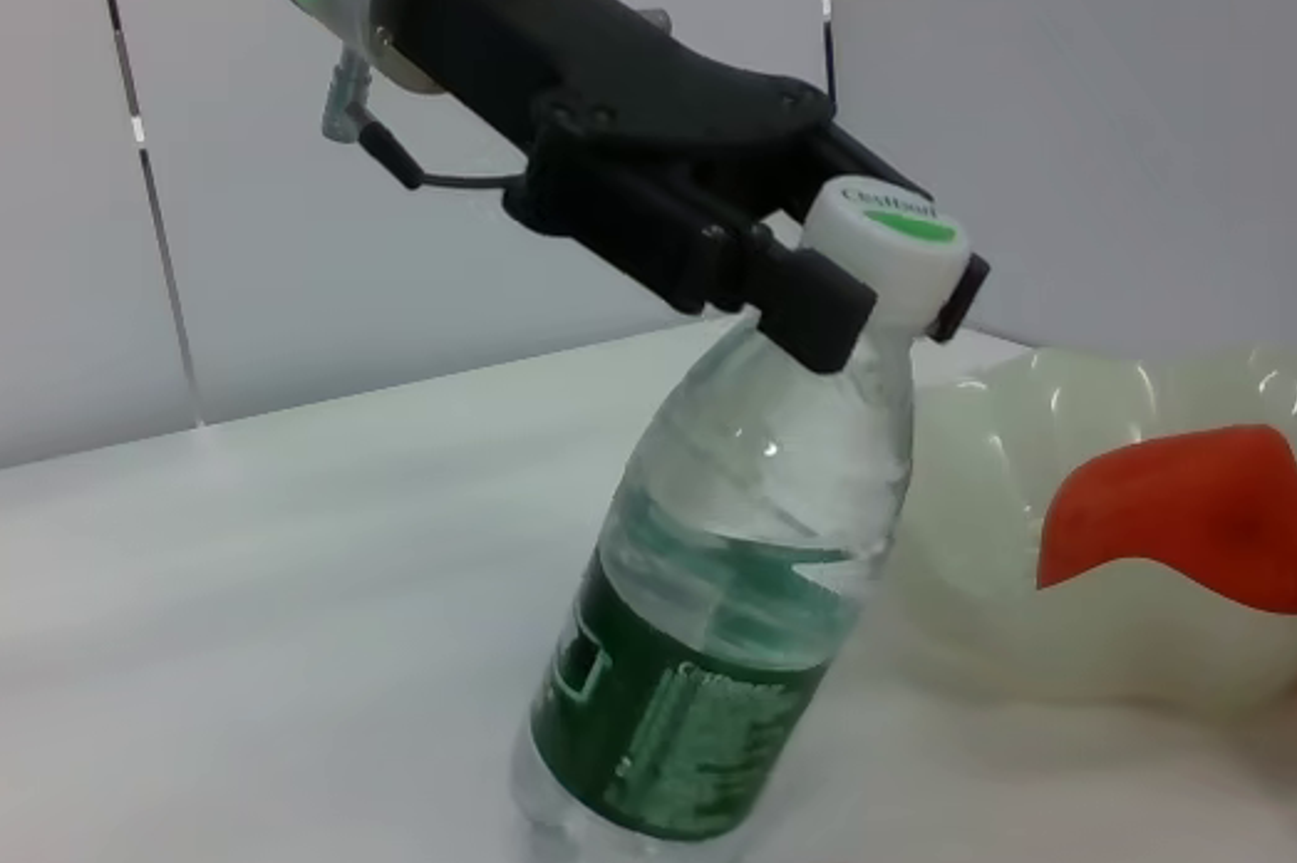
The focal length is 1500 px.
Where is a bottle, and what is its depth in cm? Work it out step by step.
Position in the image: (752, 519)
Edges: (621, 485), (862, 606)
Size in the image = sqrt((862 - 621)^2 + (606 - 485)^2) = 270 px
True size ≈ 5.8 cm
Distance from the camera = focal length * true size / size in the image = 1500 * 5.8 / 270 = 32.2 cm
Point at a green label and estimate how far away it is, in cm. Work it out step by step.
Position in the image: (663, 735)
Edges: (554, 664), (770, 768)
Size in the image = sqrt((770 - 554)^2 + (768 - 664)^2) = 240 px
True size ≈ 5.5 cm
Distance from the camera = focal length * true size / size in the image = 1500 * 5.5 / 240 = 34.4 cm
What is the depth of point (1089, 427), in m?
0.562
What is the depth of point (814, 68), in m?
0.908
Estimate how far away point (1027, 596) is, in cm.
39.3
